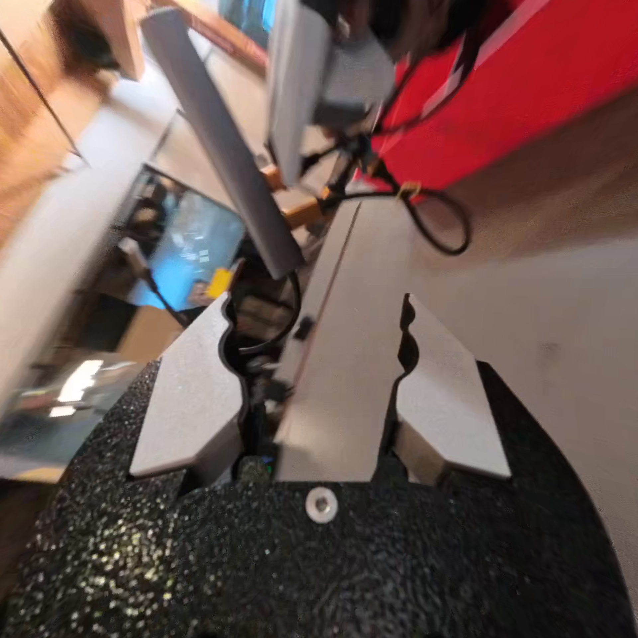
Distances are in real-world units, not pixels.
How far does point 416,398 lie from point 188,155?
4.784 m

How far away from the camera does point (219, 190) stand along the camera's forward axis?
12.899ft

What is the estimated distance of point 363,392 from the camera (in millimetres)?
350

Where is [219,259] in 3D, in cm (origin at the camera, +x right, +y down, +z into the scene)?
(-145.1, -86.9, 390.2)

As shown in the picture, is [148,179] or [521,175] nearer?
[521,175]

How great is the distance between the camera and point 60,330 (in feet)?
10.384

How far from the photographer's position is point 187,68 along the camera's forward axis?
11.9 cm

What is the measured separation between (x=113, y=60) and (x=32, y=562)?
17.341 feet

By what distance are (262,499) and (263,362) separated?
2091 mm

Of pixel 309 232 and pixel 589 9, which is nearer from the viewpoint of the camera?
pixel 589 9

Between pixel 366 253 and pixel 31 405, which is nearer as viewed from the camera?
pixel 366 253

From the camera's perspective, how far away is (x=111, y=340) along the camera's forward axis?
1426 millimetres

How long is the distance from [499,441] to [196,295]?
2.890 metres

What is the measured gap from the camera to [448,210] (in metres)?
0.342

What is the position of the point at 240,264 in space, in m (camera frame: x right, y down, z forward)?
(-0.516, -0.361, 1.757)

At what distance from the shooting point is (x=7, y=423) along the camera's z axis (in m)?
2.932

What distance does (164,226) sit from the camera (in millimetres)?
3647
